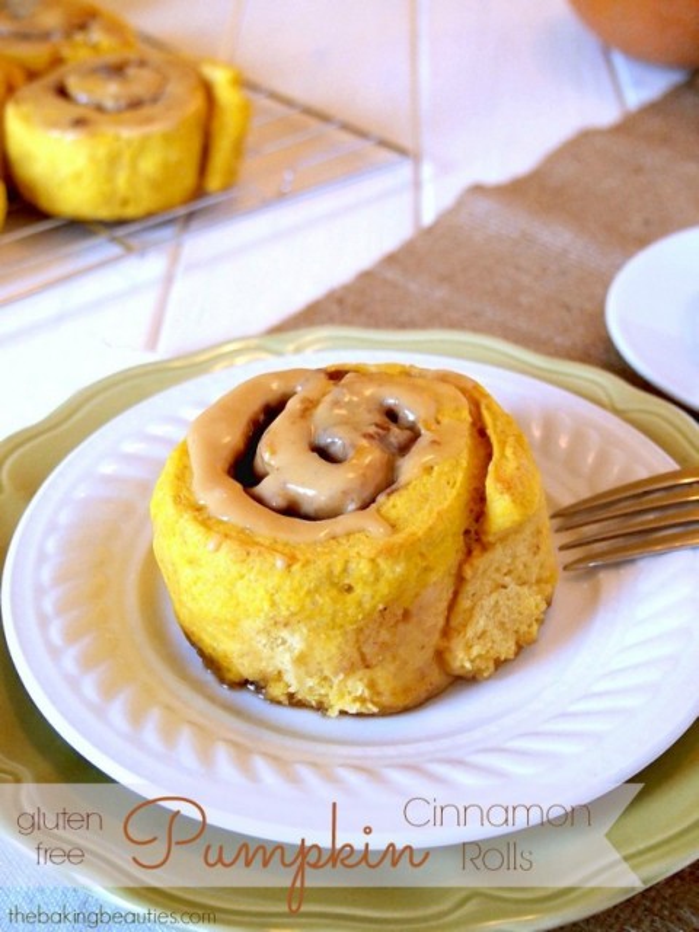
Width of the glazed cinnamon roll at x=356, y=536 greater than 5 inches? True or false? False
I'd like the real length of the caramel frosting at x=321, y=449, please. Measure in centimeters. Somewhere around 6.0 centimeters.
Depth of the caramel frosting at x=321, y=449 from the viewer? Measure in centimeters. Maybe 35.3 centimeters.
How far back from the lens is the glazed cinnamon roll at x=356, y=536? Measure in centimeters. Around 32.8 centimeters.
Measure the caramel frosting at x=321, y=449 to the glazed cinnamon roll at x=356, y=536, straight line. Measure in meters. Somewhere around 0.031 meters.
